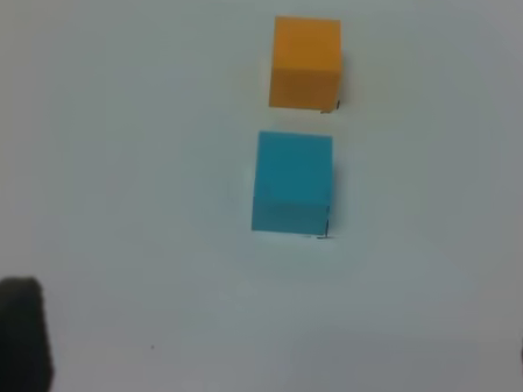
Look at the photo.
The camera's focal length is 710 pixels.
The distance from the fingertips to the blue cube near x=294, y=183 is 25 centimetres.
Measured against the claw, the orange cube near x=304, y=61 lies right.
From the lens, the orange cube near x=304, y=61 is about 41 centimetres away.
